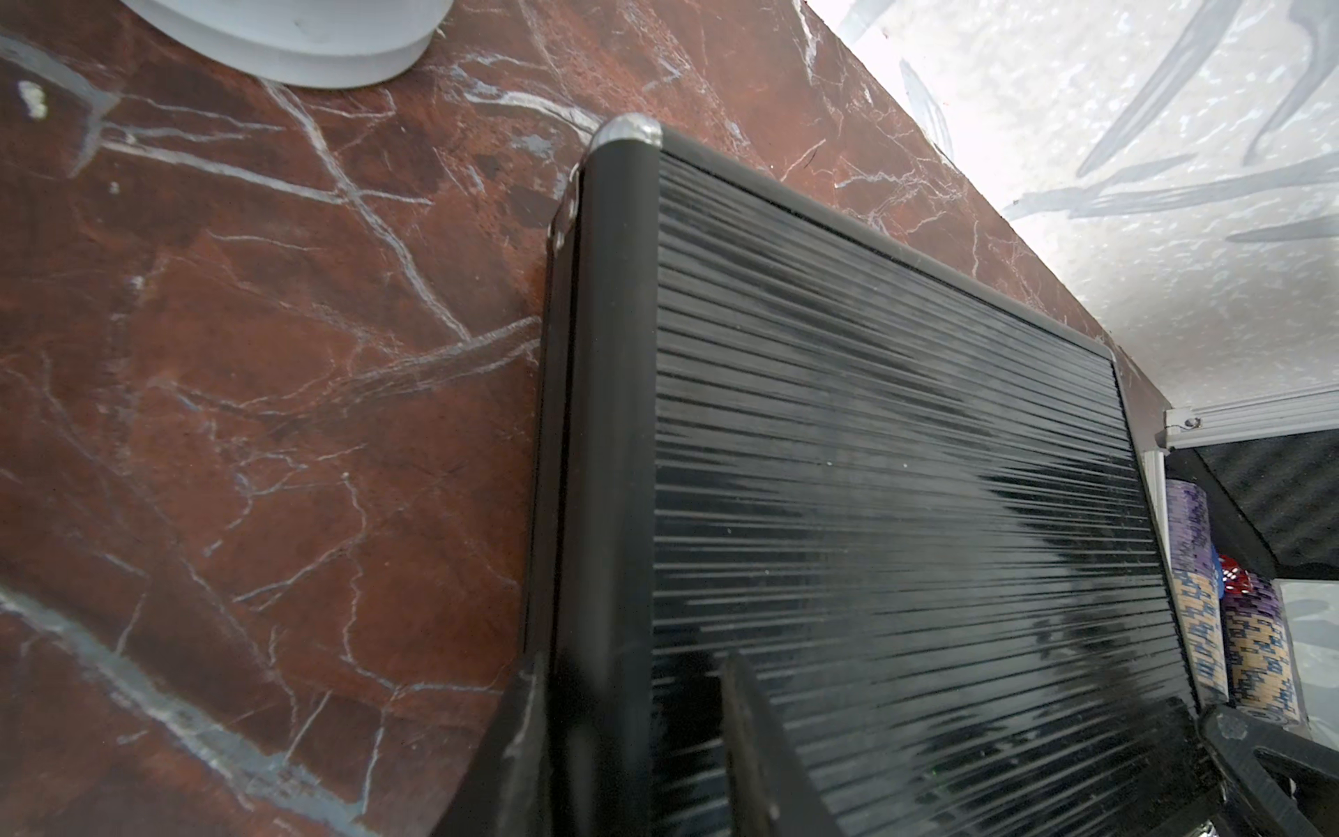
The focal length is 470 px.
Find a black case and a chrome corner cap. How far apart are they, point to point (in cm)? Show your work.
Black case: pixel (839, 480), depth: about 12.9 cm
Chrome corner cap: pixel (630, 126), depth: about 11.9 cm
Offset in the image plane: about 10.2 cm
Depth offset = 12.9 - 11.9 = 1.0 cm
Total distance = sqrt(offset in the image plane^2 + depth offset^2) = sqrt(10.2^2 + 1.0^2) = 10.2 cm
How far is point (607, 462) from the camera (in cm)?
9.5
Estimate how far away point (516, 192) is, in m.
0.167
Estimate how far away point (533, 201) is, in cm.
17.0
